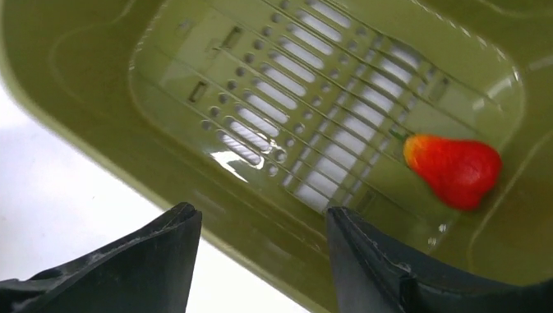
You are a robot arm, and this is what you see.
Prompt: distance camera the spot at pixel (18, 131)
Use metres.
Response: about 0.387 m

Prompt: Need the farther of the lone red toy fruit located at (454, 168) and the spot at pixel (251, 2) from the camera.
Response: the spot at pixel (251, 2)

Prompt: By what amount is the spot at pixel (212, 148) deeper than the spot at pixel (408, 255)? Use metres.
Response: about 0.276 m

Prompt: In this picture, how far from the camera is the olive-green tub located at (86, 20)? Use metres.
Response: about 0.288 m

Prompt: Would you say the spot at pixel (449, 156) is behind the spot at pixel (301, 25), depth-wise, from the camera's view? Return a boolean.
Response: false

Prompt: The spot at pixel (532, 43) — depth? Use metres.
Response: about 0.335 m

